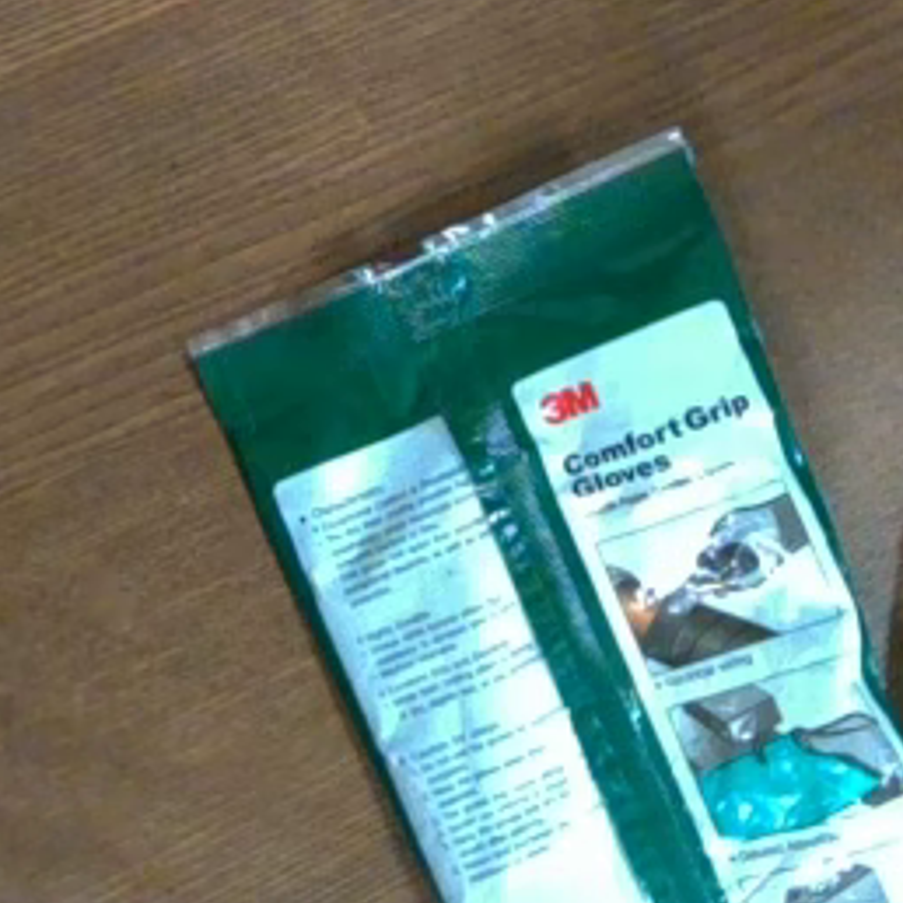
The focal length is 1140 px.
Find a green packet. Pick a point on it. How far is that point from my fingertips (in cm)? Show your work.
Where the fingertips would meet: pixel (360, 816), depth ≈ 9.5 cm
Green packet: pixel (544, 512), depth ≈ 30.2 cm
Forward = object depth − fingertip depth = 30.2 − 9.5 = 20.7 cm
Right of the fingertips ≈ 4.7 cm
Down from the fingertips ≈ -0.8 cm
Total distance = √(forward² + right² + down²) = √(20.7² + 4.7² + (-0.8)²) = 21.2 cm
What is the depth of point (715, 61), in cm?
32.8
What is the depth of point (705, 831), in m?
0.300
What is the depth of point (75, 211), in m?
0.312
